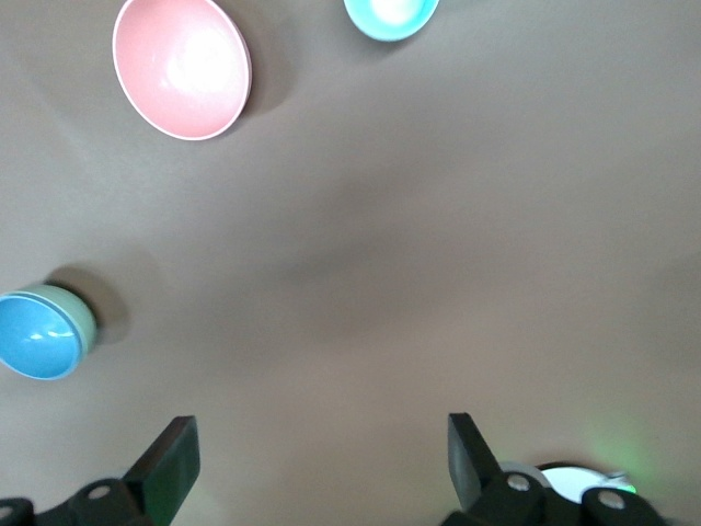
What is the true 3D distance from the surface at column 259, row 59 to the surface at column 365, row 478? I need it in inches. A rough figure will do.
Around 25 inches
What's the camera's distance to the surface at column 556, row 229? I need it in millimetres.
Around 471 millimetres
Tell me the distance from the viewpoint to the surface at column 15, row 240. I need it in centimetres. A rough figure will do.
Around 60 centimetres
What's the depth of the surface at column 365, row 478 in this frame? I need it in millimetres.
Around 712 millimetres
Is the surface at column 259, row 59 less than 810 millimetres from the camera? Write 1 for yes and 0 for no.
1
